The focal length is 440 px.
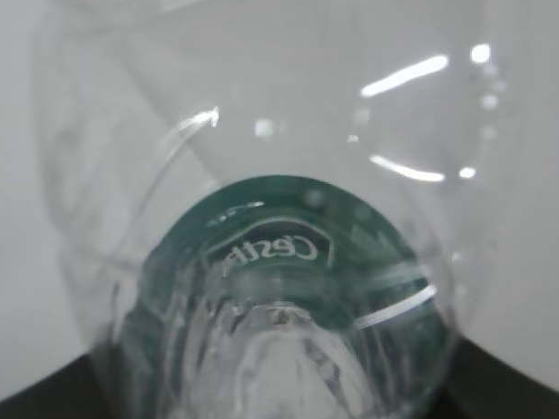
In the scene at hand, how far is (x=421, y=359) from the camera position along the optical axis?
0.075m

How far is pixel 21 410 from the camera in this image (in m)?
0.063

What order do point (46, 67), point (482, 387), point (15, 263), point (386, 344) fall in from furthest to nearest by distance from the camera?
1. point (46, 67)
2. point (15, 263)
3. point (386, 344)
4. point (482, 387)

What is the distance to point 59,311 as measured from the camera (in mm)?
270

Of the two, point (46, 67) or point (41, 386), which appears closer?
point (41, 386)

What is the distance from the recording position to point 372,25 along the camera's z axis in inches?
13.82

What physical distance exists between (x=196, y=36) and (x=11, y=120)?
14.8 cm

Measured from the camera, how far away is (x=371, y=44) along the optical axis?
0.352 metres

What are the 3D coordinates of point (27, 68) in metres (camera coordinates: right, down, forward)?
(-0.200, -0.112, 0.354)

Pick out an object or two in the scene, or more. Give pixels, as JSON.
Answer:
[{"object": "bottle", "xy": [280, 290]}]

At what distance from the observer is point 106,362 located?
0.077 metres

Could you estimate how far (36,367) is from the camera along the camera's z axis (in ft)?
0.794

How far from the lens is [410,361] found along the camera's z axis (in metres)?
0.077

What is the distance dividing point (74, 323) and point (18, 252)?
53mm

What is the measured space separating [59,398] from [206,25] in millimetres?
335

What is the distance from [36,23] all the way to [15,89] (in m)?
0.098

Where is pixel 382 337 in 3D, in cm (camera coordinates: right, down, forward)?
(2.2, 2.8, 9.7)

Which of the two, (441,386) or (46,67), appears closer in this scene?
(441,386)
